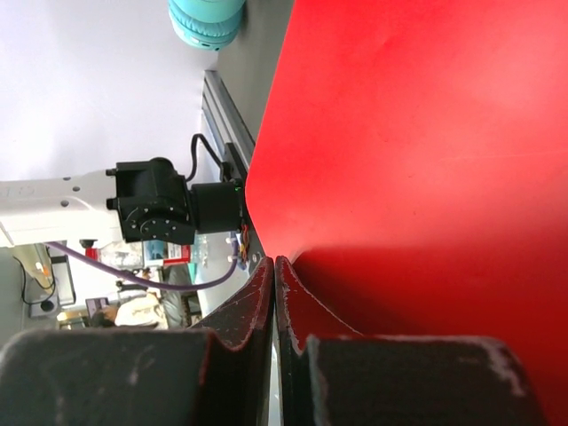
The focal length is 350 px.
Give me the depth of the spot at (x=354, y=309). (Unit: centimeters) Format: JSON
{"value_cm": 12.1}
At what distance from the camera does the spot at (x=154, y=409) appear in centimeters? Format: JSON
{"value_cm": 2.9}
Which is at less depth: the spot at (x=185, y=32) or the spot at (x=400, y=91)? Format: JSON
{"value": "spot at (x=400, y=91)"}
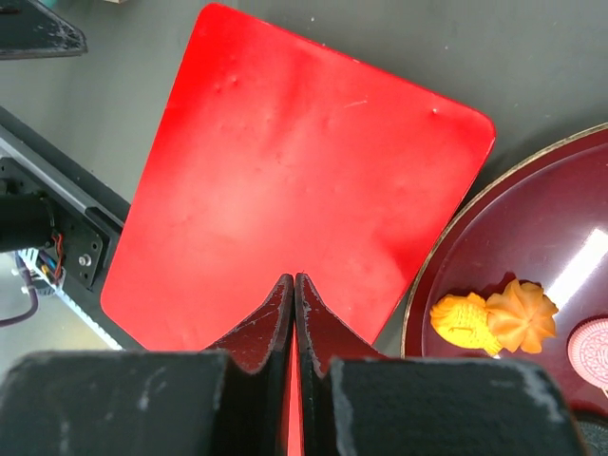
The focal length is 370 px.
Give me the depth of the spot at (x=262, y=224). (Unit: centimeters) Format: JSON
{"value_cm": 23.6}
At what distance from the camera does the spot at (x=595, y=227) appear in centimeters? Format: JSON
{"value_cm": 21.9}
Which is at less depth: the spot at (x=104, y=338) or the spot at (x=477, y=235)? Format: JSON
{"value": "spot at (x=477, y=235)"}
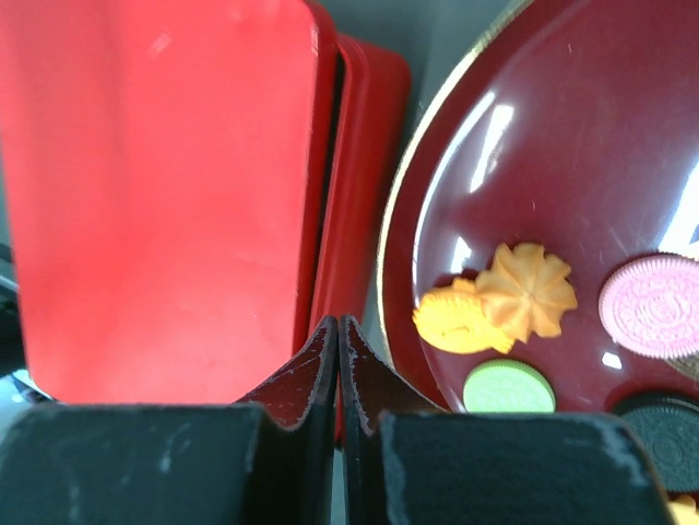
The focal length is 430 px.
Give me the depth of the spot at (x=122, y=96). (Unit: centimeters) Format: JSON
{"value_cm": 18.7}
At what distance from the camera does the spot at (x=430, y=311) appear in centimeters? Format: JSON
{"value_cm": 21.0}
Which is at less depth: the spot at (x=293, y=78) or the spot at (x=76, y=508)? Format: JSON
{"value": "spot at (x=76, y=508)"}
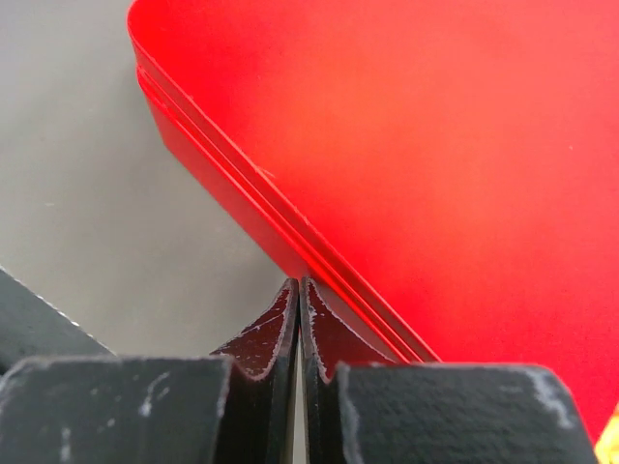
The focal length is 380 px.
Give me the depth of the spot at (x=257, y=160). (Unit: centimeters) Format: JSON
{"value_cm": 11.7}
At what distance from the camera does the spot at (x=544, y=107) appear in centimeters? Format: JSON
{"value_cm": 14.7}
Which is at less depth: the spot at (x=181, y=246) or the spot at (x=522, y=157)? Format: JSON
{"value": "spot at (x=522, y=157)"}
